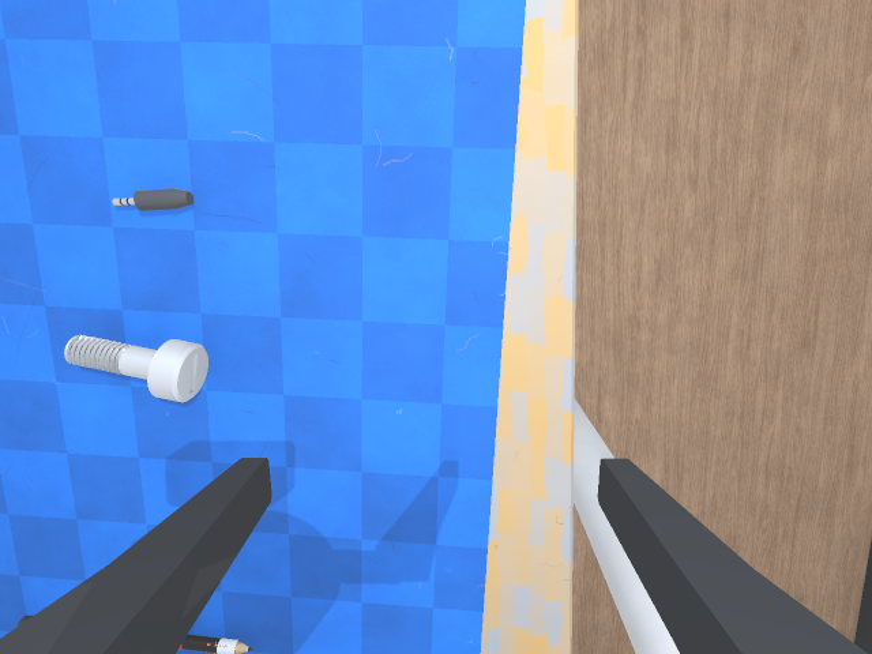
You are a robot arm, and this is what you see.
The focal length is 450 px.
**Work out how the tool tip must move in its own frame to touch the bolt at pixel (161, 368). I need it in millimetres. Answer in a sentence.**
Shift 133 millimetres left, 3 millimetres up and 89 millimetres forward.

**vertical distance from gripper axis to the plug at pixel (157, 199) (gripper frame) in millimetres? Tell me briefly.**
About 82 millimetres up.

**As seen by the hand camera, should the hand move up or down to line up on the point at (290, 273)? Answer in a sentence.**
Nudge it up.

**Before grasping, in my camera's picture, do I need to go up or down to point straight at the point at (237, 226)? Answer in a sentence.**
Go up.

**If the end effector should aim straight at the point at (517, 350), what in-plane move is needed in millimetres? Answer in a sentence.**
The move is 40 millimetres right and 7 millimetres up.

**Looking at this frame, should the TCP go left to align with the plug at pixel (157, 199)?**
Yes.

